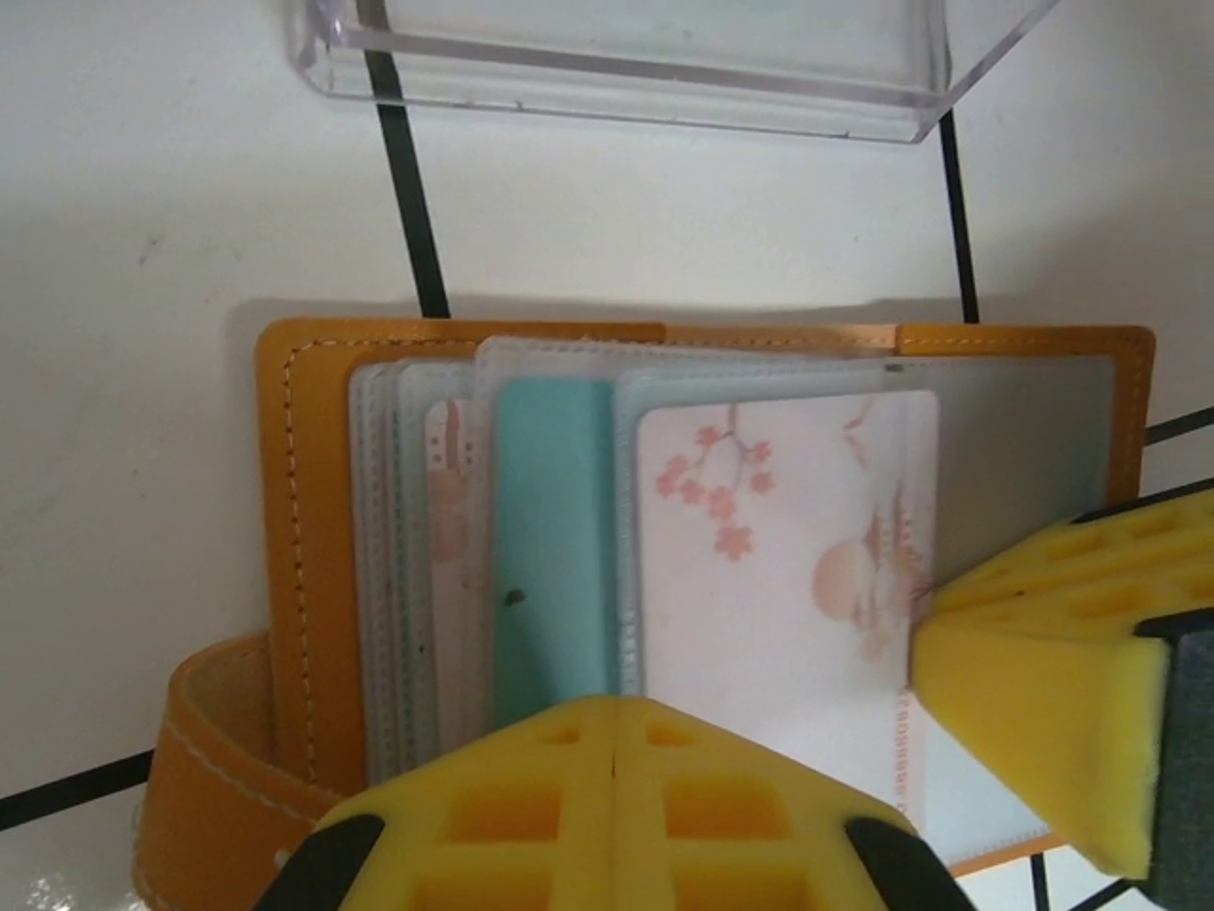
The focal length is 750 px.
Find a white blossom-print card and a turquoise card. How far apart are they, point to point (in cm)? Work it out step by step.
White blossom-print card: pixel (786, 530), depth ≈ 11.4 cm
Turquoise card: pixel (554, 465), depth ≈ 10.0 cm
Difference in the image plane ≈ 3.6 cm
Depth difference = 11.4 - 10.0 = 1.4 cm
Distance = √(difference in the image plane² + depth difference²) = √(3.6² + 1.4²) = 3.9 cm
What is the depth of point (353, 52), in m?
0.099
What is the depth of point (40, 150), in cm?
8.9
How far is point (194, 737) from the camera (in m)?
0.084
